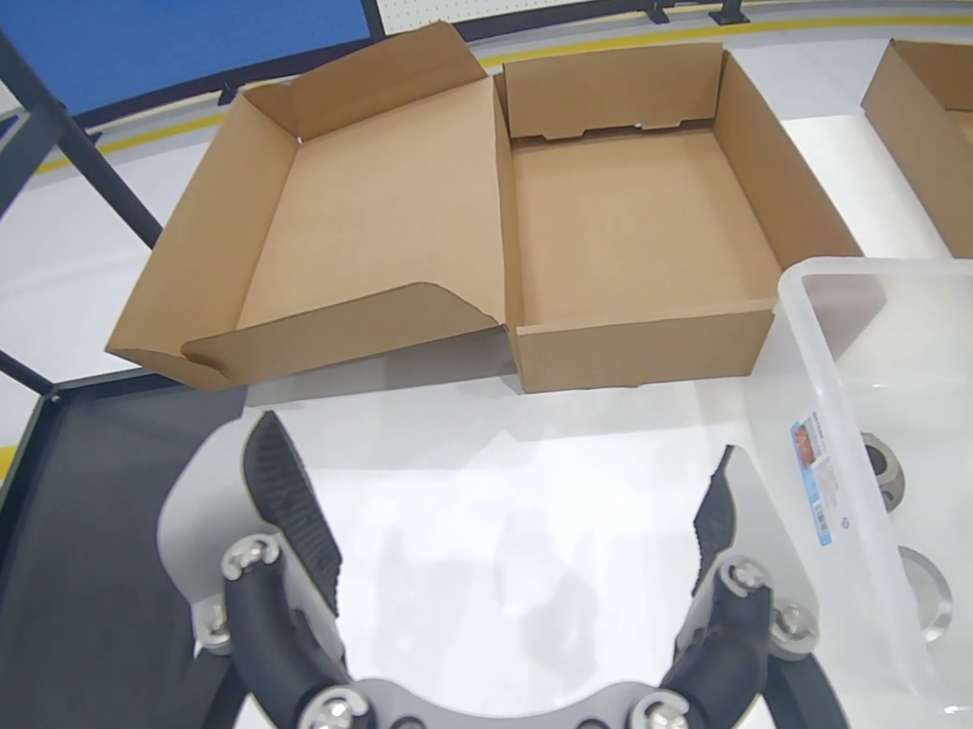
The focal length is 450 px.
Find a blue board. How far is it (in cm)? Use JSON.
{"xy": [109, 15], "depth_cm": 108.0}
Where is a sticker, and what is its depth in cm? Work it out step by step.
Location: (809, 441)
Edges: (804, 420), (831, 524)
Size in pixels = √((831 - 804)² + (524 - 420)²) = 107 px
Real size ≈ 4.7 cm
Depth = focal length × real size / size in pixels = 450 × 4.7 / 107 = 19.8 cm
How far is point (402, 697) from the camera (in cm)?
6.6
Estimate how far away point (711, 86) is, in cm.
37.8
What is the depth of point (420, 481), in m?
0.281
